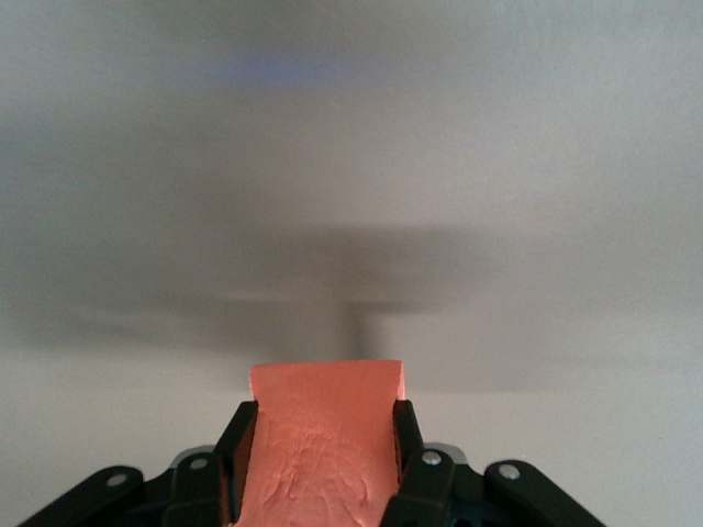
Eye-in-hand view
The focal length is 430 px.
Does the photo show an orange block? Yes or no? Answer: yes
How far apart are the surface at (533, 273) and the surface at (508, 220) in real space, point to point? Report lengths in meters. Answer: 0.033m
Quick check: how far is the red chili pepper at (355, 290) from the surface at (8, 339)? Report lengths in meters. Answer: No red chili pepper in view, so I can't say.
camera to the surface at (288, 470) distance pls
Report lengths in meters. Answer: 0.135m
